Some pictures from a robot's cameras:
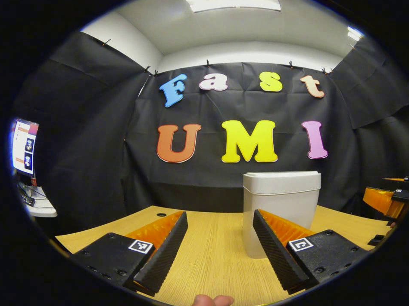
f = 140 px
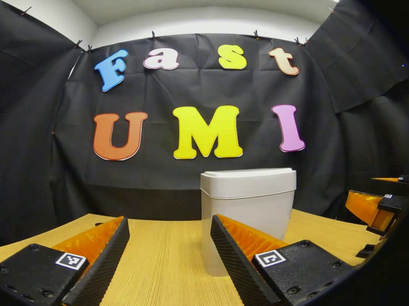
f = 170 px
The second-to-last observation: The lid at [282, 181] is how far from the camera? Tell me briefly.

245 millimeters from the camera.

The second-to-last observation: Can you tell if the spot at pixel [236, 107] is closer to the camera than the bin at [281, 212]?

no

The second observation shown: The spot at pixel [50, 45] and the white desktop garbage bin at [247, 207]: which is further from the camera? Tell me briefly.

the spot at pixel [50, 45]

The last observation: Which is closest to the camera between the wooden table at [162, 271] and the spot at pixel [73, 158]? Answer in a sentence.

I'd say the wooden table at [162, 271].

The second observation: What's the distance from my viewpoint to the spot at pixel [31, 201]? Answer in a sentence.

I'd say 467 millimeters.

